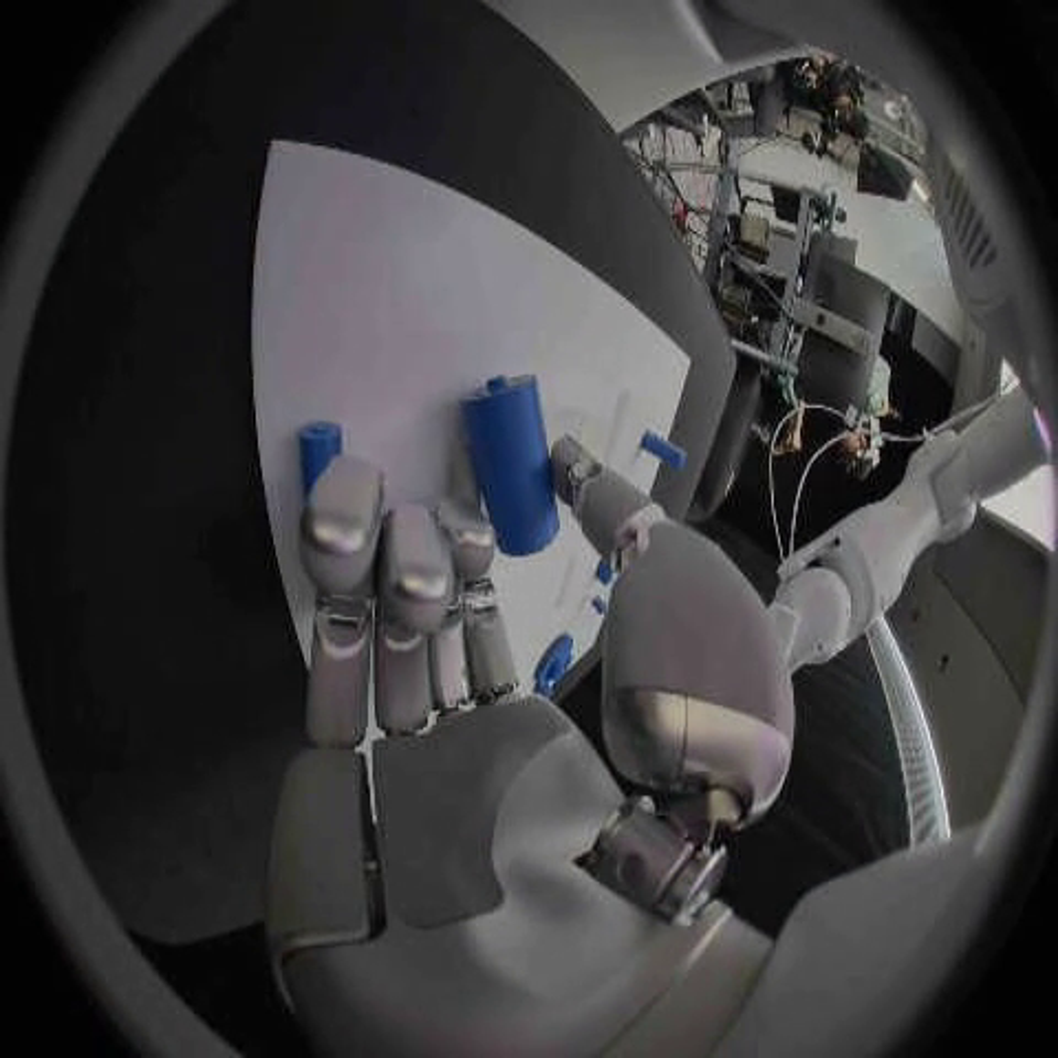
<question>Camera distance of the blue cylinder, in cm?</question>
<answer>11.9cm</answer>
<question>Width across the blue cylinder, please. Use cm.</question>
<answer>3.2cm</answer>
